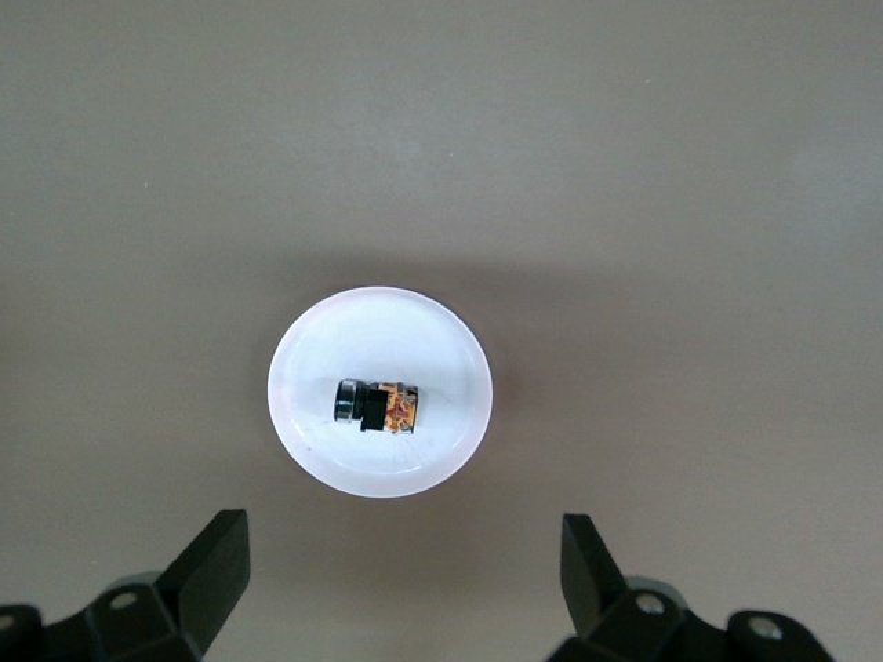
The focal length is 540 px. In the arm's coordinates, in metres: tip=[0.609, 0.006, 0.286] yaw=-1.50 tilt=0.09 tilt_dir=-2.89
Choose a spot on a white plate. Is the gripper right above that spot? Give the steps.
White plate: at (369, 334)
Going straight down, the gripper lands at: (422, 334)
Gap right in the picture: about -0.044 m
Gap up in the picture: about 0.001 m
Picture right, in the arm's axes = (cos(yaw), sin(yaw)) = (cos(-1.50), sin(-1.50)) = (0.071, -0.997)
Picture up, in the arm's axes = (-sin(yaw), cos(yaw)) = (0.997, 0.071)
Move = gap right * picture right + gap up * picture up = -0.044 * (0.071, -0.997) + 0.001 * (0.997, 0.071) = (-0.002, 0.044) m
Goal = tip + move = (0.609, 0.006) + (-0.002, 0.044) = (0.607, 0.050) m
Distance to move = sqrt((-0.002)^2 + 0.044^2) = 0.044 m
Lined up (within 0.02 m)? 0.044 >= 0.02, so no
